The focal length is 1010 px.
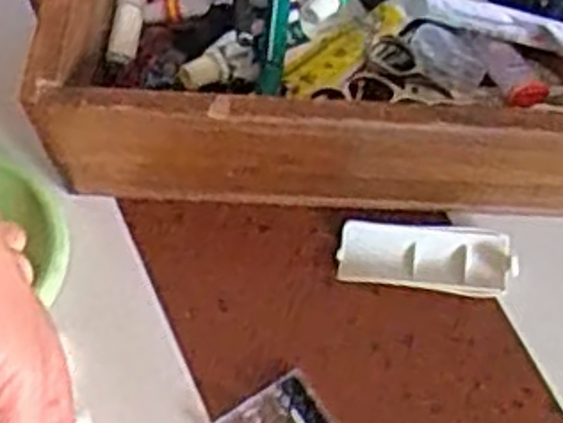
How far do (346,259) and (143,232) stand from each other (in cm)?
10.6

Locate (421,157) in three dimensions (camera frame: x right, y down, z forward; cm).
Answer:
(6.6, -2.5, 47.8)

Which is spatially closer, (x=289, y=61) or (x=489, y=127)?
(x=489, y=127)

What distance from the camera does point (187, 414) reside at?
0.491 metres

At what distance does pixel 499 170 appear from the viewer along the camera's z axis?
0.487m

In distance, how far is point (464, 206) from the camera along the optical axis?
52.1cm

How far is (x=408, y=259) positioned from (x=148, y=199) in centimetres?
13.9

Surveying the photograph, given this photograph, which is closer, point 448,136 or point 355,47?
point 448,136

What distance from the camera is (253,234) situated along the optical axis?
0.531 metres

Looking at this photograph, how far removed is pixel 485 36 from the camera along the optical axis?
0.531 metres

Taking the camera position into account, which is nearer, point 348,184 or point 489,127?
point 489,127

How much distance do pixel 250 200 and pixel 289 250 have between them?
0.111ft

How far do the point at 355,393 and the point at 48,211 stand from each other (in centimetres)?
17.7

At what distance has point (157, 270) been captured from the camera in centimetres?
52.5

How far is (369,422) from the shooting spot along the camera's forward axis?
48.6 centimetres

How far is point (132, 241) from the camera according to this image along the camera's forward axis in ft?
1.742

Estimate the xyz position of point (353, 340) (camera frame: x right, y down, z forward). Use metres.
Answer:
(0.036, 0.063, 0.504)

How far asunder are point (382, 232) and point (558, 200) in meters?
0.092

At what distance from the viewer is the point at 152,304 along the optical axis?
20.42 inches

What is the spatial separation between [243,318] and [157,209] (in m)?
0.075

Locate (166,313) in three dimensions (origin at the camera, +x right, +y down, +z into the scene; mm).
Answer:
(-57, 50, 517)
